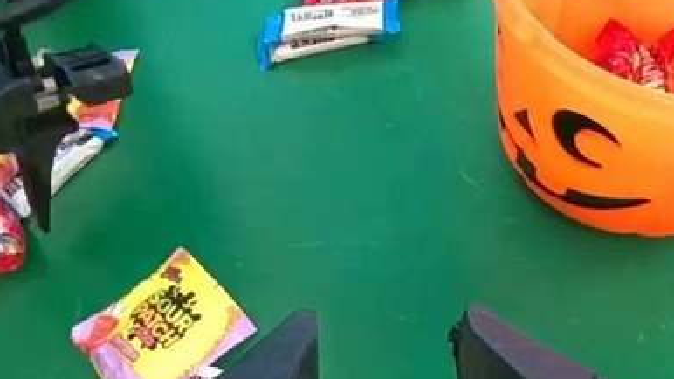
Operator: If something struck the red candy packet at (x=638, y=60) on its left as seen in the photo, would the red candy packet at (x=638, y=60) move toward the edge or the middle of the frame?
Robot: The edge.
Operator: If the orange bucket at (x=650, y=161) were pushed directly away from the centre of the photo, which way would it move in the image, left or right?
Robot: Right.
